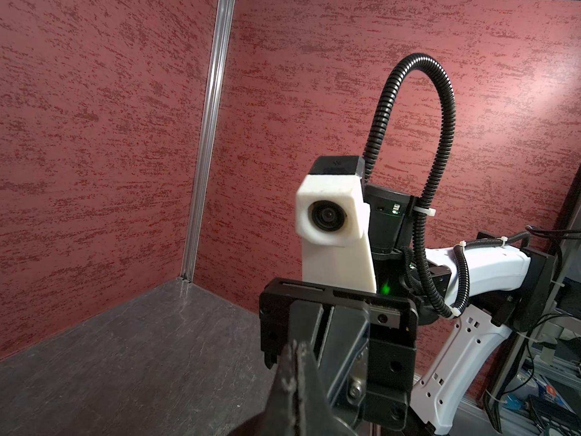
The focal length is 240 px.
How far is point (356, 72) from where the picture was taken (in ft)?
2.215

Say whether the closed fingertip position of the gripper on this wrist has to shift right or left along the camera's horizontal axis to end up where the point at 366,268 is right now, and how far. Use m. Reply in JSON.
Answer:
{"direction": "right", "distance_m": 0.046}

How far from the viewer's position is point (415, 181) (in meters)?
0.658

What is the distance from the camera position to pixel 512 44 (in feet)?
1.811

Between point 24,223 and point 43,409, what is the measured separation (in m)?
0.309

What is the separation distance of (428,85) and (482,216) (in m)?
0.344

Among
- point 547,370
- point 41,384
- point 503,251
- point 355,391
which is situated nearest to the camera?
point 355,391

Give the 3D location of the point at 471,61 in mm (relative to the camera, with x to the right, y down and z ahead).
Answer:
(443, -357, 582)

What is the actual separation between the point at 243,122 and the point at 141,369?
68.1cm

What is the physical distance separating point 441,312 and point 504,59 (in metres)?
0.653

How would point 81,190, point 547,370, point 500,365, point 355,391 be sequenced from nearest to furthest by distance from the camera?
point 355,391 < point 81,190 < point 500,365 < point 547,370

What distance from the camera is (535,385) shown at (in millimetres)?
741

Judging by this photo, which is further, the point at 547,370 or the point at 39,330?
the point at 547,370

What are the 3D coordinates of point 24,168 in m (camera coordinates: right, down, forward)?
(-0.479, -0.085, 0.453)

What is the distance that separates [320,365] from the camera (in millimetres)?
119

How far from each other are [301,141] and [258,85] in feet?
0.722

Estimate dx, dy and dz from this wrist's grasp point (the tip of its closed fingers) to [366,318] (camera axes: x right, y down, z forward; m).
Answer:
(0.041, 0.002, 0.043)

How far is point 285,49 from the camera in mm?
735

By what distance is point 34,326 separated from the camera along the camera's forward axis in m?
0.542

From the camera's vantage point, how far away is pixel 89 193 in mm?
566

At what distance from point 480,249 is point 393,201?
0.216 metres

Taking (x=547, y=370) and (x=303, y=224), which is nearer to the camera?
(x=303, y=224)

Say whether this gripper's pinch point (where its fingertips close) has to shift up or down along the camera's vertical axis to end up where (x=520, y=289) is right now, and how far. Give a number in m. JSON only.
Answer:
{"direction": "down", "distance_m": 0.045}

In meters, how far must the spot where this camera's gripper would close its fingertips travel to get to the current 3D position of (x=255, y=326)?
0.713

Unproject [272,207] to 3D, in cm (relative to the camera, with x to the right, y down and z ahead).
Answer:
(-6.0, -3.3, 81.7)

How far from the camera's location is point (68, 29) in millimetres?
450

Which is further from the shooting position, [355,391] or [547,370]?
[547,370]
